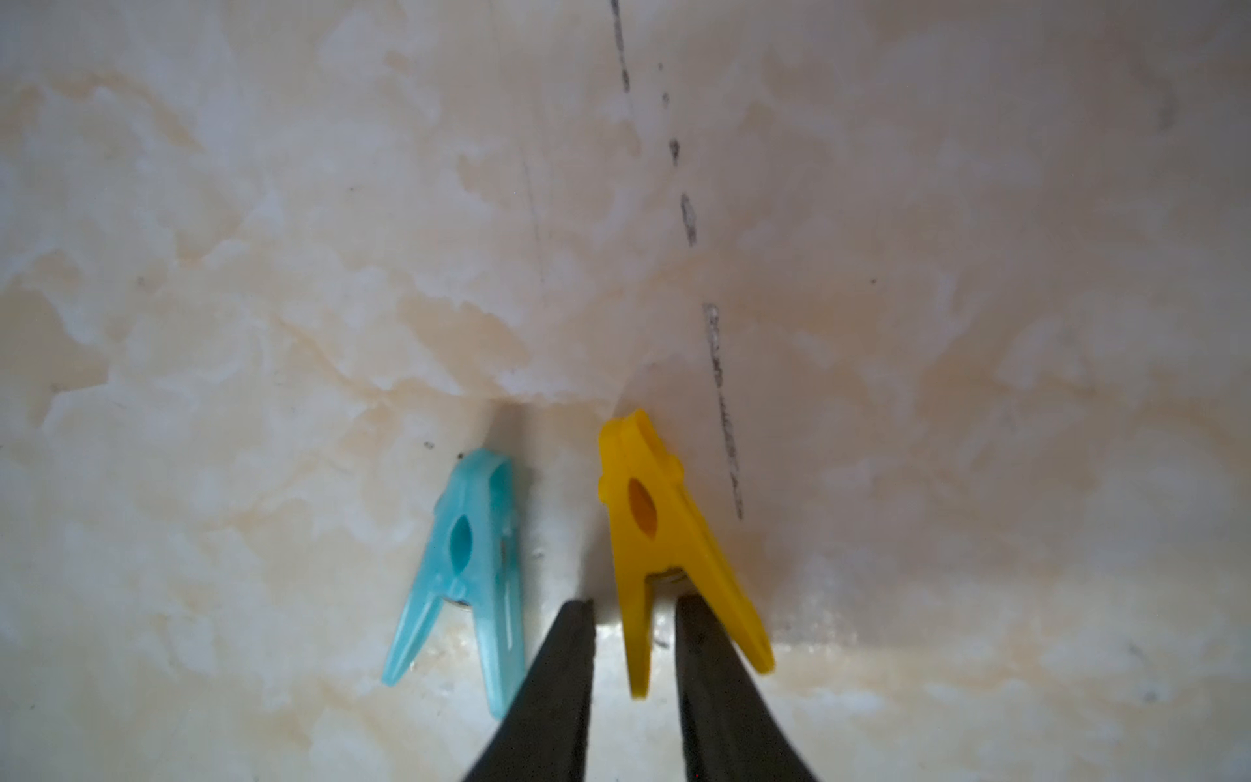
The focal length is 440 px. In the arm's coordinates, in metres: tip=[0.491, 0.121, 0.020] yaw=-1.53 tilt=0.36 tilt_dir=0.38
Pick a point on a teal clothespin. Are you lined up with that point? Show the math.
Teal clothespin: at (474, 560)
Spot straight below the gripper: (630, 636)
Error right in the picture ≈ -0.031 m
Error up in the picture ≈ 0.018 m
Picture right, in the arm's axes = (cos(yaw), sin(yaw)) = (cos(-1.53), sin(-1.53)) = (0.041, -0.999)
Picture up, in the arm's axes = (-sin(yaw), cos(yaw)) = (0.999, 0.041)
Move = error right * picture right + error up * picture up = -0.031 * (0.041, -0.999) + 0.018 * (0.999, 0.041) = (0.017, 0.032) m
Target = tip + move = (0.491, 0.121) + (0.017, 0.032) = (0.508, 0.153) m
Distance to move = sqrt(0.017^2 + 0.032^2) = 0.036 m
Lined up (within 0.02 m)? 0.036 >= 0.02, so no
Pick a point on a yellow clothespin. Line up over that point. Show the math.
Yellow clothespin: at (659, 526)
Spot straight below the gripper: (630, 636)
Error right in the picture ≈ 0.006 m
Error up in the picture ≈ 0.029 m
Picture right, in the arm's axes = (cos(yaw), sin(yaw)) = (cos(-1.53), sin(-1.53)) = (0.041, -0.999)
Picture up, in the arm's axes = (-sin(yaw), cos(yaw)) = (0.999, 0.041)
Move = error right * picture right + error up * picture up = 0.006 * (0.041, -0.999) + 0.029 * (0.999, 0.041) = (0.029, -0.005) m
Target = tip + move = (0.491, 0.121) + (0.029, -0.005) = (0.520, 0.116) m
Distance to move = sqrt(0.029^2 + (-0.005)^2) = 0.029 m
Lined up before the move (within 0.02 m)? 0.029 >= 0.02, so no
